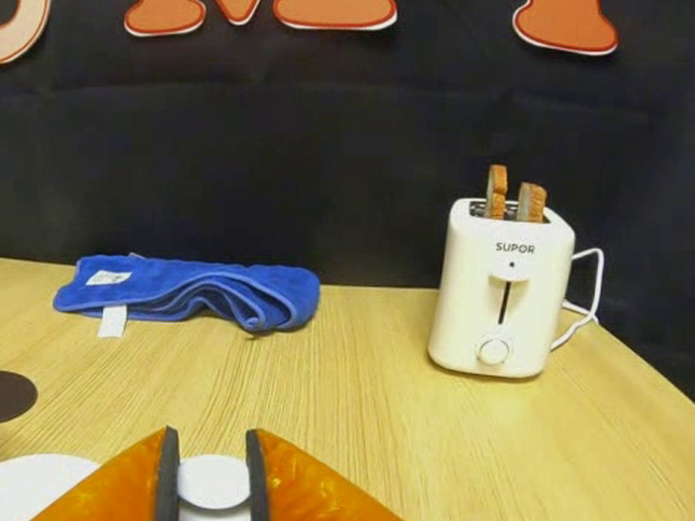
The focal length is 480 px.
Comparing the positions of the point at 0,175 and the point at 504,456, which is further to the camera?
the point at 0,175

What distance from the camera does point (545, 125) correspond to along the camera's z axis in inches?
20.62

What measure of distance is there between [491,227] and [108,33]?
1.892 feet

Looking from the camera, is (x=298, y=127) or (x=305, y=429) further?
(x=298, y=127)

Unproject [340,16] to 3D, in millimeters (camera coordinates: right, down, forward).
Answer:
(11, -328, 501)

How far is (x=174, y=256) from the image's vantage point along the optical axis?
65.2 centimetres

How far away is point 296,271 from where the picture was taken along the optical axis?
2.086 feet

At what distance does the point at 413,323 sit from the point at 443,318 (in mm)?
124

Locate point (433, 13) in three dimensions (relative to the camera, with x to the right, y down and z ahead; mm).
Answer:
(125, -322, 487)

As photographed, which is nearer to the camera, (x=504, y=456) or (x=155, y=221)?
(x=504, y=456)

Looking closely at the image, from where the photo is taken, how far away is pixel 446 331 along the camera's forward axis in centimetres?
43.1

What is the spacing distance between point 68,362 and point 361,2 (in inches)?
22.30

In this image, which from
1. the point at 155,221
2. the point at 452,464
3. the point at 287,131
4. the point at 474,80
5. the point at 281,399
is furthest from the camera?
the point at 155,221

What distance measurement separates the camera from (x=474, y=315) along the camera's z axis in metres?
0.409

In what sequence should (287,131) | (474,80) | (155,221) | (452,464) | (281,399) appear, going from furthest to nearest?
1. (155,221)
2. (287,131)
3. (474,80)
4. (281,399)
5. (452,464)

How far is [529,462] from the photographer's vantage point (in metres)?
0.300

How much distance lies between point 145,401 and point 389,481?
0.216 metres

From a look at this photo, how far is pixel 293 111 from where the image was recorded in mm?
560

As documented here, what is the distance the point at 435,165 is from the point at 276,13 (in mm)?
290

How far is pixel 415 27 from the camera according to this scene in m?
0.497

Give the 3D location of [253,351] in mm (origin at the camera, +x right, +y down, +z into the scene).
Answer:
(-94, 108, 476)

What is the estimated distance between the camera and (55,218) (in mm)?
633

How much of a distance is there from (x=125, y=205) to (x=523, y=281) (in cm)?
54.1
